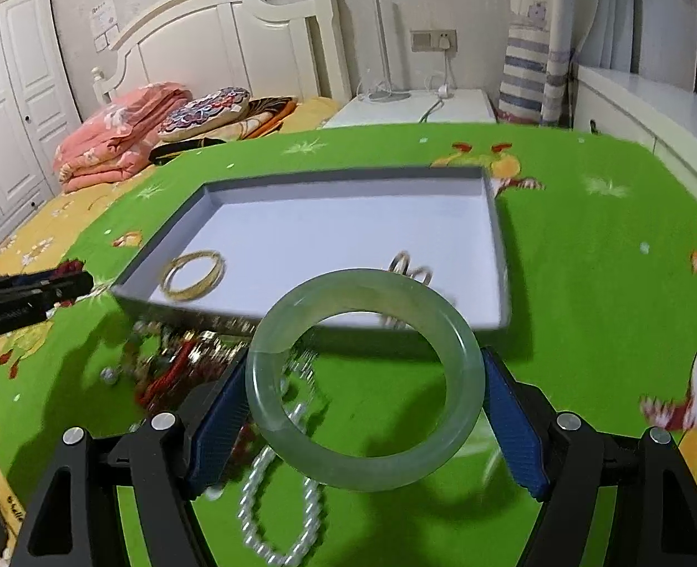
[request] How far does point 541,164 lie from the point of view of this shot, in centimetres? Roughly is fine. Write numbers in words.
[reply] Thirty-one centimetres.
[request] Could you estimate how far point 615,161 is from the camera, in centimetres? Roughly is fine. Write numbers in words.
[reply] Thirty centimetres.
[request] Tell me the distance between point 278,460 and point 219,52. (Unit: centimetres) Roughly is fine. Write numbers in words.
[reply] One hundred sixty centimetres.
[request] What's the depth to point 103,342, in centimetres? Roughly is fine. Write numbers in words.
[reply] Twenty-four centimetres.
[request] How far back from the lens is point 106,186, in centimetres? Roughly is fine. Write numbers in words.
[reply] One hundred fourteen centimetres.
